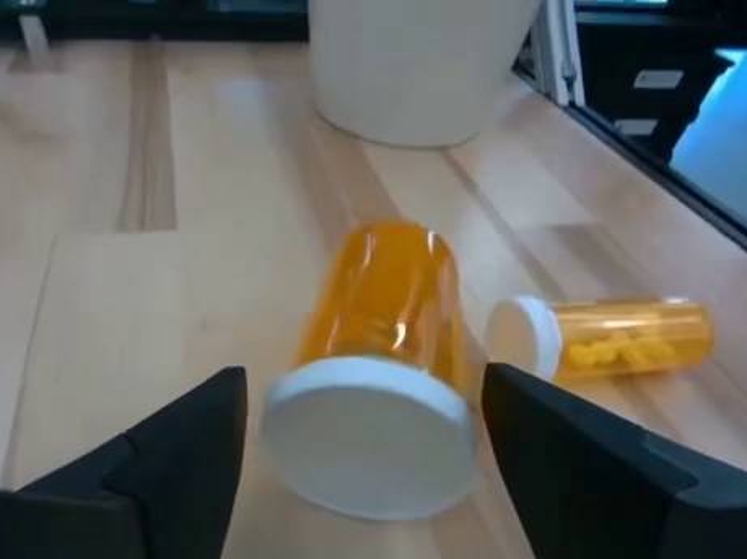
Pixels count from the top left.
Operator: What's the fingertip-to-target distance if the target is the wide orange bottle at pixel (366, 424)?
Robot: I estimate 0.009 meters.
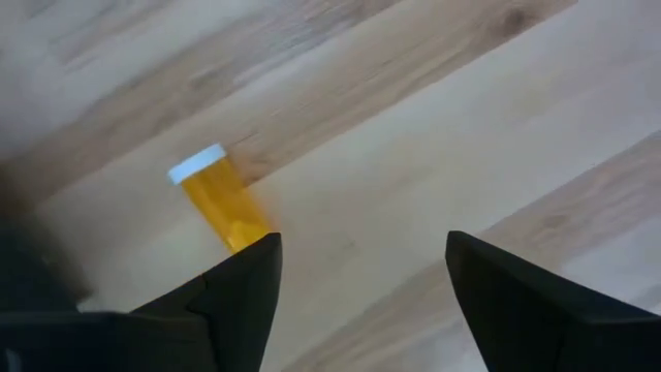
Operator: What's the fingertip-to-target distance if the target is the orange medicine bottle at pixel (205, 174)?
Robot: I estimate 0.096 meters.
